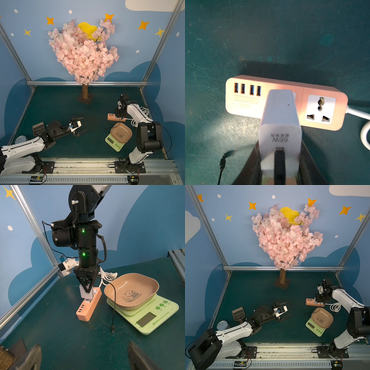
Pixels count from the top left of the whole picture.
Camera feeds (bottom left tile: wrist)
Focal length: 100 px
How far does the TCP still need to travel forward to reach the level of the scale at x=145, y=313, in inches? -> 6.6in
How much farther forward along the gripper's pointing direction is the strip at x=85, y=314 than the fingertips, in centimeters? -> 21.9cm
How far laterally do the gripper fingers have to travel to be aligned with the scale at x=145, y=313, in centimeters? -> right by 17.9cm
